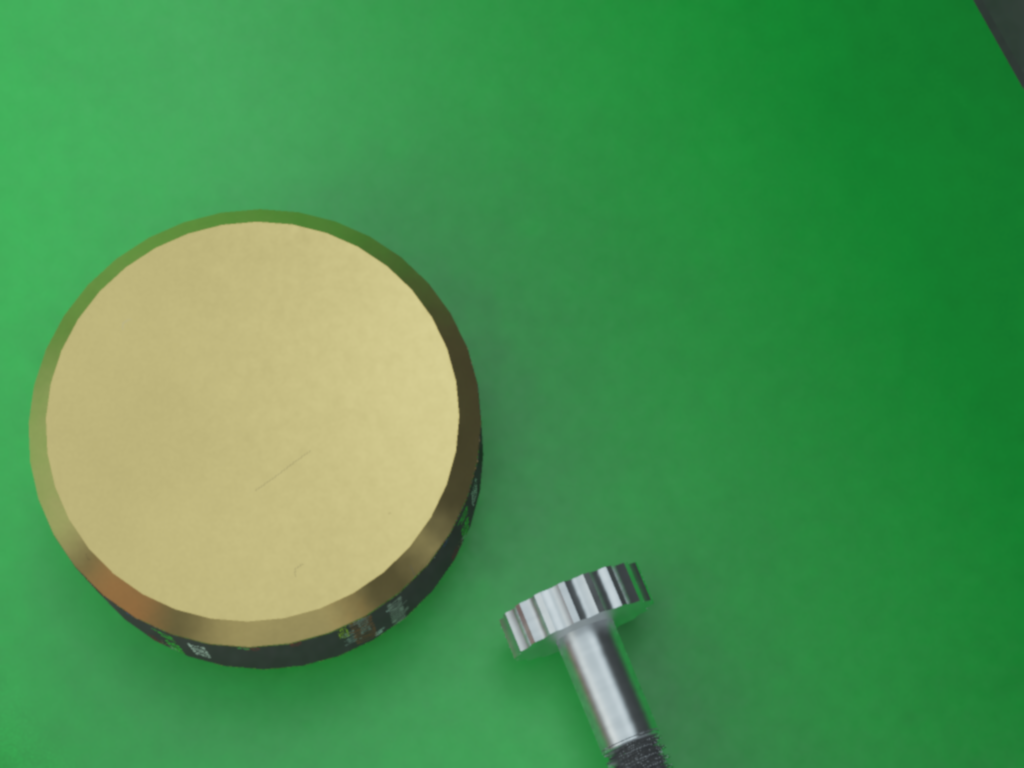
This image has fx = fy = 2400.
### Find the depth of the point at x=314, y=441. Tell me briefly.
About 44.7cm from the camera.

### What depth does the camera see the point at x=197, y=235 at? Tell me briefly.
45.7cm.

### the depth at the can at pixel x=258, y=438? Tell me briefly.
The depth is 44.7cm.

